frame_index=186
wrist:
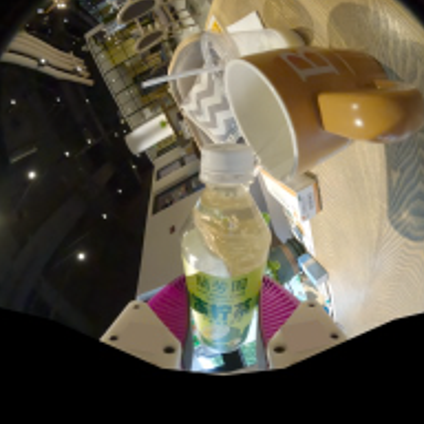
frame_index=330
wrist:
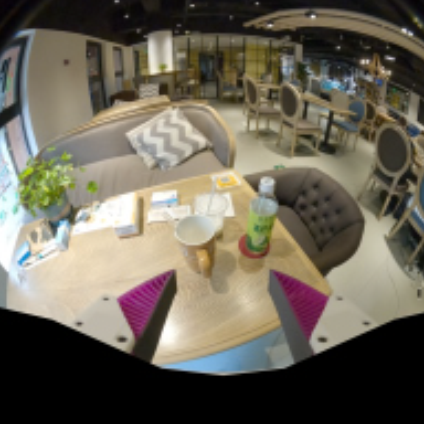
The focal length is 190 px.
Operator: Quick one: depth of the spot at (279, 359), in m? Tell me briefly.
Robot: It's 0.30 meters away.
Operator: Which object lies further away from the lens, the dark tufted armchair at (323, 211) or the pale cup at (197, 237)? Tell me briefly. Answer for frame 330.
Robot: the dark tufted armchair
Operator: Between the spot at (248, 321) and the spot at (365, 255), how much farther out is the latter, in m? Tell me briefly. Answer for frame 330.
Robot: About 0.84 meters.
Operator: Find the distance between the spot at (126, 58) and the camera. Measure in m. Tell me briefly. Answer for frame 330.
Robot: 3.98 meters, roughly.
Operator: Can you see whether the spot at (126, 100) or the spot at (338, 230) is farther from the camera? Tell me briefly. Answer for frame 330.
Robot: The spot at (126, 100) is further.
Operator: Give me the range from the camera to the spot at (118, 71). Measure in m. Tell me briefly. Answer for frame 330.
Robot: Roughly 3.81 meters.
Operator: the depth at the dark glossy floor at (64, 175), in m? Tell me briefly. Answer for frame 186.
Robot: 2.78 meters, roughly.
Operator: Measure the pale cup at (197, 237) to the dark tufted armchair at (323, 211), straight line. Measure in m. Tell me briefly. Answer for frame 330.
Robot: Close to 0.68 meters.
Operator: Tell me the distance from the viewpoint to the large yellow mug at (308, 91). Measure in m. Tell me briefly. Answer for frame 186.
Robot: That's 0.07 meters.
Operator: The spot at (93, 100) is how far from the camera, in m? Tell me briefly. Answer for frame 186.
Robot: Maybe 4.30 meters.
